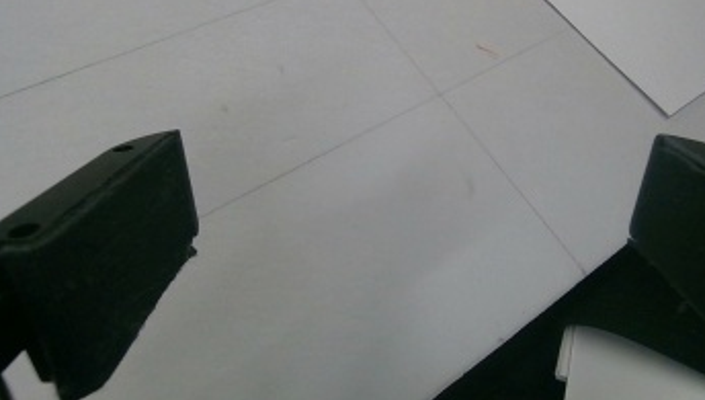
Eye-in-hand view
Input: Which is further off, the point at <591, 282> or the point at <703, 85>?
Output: the point at <703, 85>
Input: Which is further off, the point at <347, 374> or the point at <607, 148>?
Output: the point at <607, 148>
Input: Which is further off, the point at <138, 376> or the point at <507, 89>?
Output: the point at <507, 89>
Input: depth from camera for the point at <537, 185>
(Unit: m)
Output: 0.202 m
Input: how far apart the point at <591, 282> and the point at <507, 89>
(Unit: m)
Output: 0.103 m
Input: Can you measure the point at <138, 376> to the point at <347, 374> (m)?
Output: 0.073 m
